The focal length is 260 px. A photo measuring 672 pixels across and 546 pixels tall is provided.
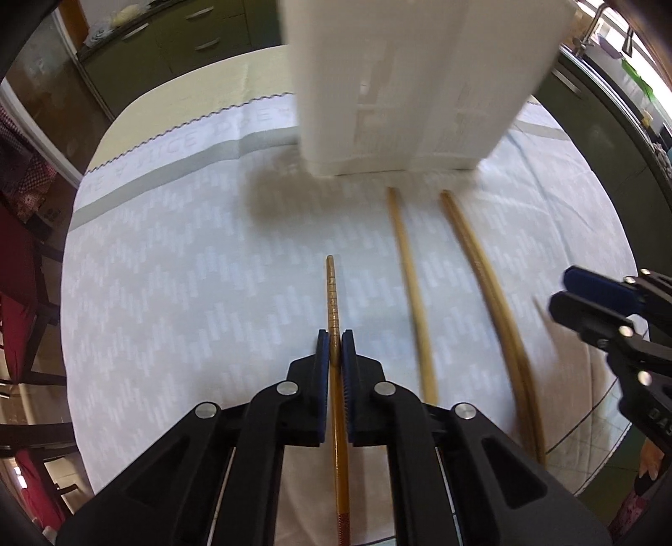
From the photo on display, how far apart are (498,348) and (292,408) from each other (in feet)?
0.406

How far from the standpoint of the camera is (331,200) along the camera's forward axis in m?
0.153

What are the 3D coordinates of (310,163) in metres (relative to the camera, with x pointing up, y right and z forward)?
(0.067, -0.014, 0.144)

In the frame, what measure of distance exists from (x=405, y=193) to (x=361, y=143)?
45 millimetres

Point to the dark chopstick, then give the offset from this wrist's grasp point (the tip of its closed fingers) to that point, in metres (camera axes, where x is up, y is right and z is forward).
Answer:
(332, 294), offset (0.025, -0.001, 0.005)

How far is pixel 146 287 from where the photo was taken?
0.445 ft

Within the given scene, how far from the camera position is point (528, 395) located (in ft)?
0.382

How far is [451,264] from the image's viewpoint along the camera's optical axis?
0.142 metres

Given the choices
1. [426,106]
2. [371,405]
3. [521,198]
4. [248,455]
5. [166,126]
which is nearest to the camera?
[248,455]

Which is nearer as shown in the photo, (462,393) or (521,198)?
(462,393)

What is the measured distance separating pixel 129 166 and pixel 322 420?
25.5cm

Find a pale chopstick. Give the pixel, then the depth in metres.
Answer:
[410, 286], 0.138 metres

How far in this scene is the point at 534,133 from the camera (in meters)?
0.192

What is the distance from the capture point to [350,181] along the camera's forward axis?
0.157 m

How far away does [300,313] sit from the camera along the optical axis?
5.24 inches

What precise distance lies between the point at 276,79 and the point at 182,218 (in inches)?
6.73

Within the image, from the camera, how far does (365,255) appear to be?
143 mm

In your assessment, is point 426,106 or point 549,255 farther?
point 549,255

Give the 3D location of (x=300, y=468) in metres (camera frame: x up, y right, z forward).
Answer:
(-0.102, -0.018, 0.108)

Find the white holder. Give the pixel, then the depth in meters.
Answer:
[420, 80], 0.088 meters
